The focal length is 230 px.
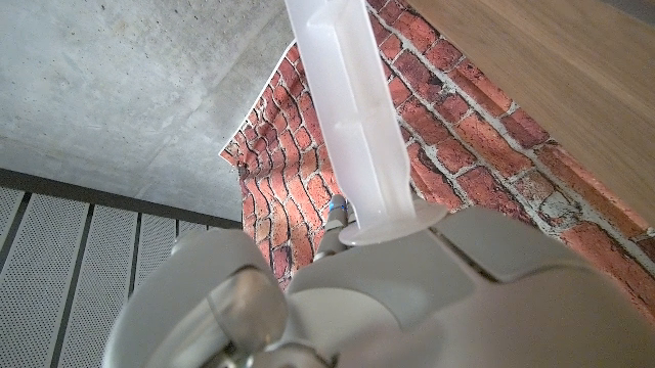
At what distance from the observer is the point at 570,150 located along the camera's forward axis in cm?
40.1

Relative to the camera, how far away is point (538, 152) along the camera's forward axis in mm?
439

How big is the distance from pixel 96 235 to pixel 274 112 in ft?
3.338

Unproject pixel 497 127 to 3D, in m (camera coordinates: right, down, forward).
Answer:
(0.380, -0.125, 0.493)

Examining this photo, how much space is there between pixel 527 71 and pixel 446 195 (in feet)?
0.768

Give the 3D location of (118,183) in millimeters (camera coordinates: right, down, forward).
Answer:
(-1051, -31, 1172)

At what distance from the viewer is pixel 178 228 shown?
1.400m

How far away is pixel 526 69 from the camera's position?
0.391 metres

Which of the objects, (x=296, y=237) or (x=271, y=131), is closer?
(x=296, y=237)

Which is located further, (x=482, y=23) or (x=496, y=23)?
(x=482, y=23)

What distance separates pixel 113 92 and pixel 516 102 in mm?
1256

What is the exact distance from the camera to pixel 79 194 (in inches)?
43.50

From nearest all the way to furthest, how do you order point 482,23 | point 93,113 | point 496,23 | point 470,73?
point 496,23, point 482,23, point 470,73, point 93,113

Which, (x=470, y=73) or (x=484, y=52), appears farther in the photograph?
(x=470, y=73)

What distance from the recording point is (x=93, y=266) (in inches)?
40.43

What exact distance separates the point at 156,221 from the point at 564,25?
167.9cm

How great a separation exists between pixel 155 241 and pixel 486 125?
1.548 metres

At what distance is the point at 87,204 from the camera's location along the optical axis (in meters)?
1.116

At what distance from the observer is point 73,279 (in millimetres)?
962

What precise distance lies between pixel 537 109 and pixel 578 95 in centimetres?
10.6

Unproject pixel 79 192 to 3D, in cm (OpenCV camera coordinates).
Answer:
(-118.3, 1.2, 110.8)

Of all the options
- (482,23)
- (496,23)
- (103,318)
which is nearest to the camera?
(496,23)

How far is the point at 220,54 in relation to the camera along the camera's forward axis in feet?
2.840
